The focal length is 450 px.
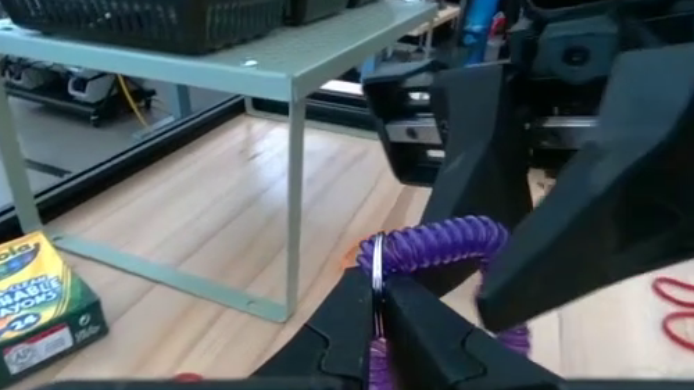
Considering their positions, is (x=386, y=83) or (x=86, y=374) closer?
(x=386, y=83)

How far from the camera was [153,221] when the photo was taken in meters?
0.365

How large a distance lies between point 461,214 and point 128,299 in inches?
9.60

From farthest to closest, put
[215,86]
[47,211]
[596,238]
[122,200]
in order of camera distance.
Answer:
1. [122,200]
2. [47,211]
3. [215,86]
4. [596,238]

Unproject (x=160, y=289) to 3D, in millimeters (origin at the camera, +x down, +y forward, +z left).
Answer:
(63, 295, 125)

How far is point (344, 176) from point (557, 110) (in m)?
0.307

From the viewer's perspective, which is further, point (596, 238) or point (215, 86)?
point (215, 86)

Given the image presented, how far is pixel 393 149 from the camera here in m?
0.208

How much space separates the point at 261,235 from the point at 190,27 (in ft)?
0.597

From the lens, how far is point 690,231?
0.119 m

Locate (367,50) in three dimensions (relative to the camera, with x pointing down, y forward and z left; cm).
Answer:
(-9.0, 28.6, -1.2)

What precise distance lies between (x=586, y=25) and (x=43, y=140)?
9.436 ft

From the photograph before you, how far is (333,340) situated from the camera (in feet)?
0.226

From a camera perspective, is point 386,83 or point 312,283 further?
point 312,283

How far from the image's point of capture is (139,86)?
9.121ft

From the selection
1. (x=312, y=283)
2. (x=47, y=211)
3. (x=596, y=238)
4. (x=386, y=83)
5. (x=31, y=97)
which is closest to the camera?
(x=596, y=238)

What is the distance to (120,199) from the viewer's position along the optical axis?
1.290 feet

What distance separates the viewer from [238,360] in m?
0.248

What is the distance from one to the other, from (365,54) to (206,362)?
0.676 feet

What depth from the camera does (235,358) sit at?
24.9 cm

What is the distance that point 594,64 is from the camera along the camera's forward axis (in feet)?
0.476

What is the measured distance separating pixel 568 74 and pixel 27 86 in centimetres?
332.2

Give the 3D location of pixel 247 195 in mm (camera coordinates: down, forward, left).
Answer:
(0, 413, 92)
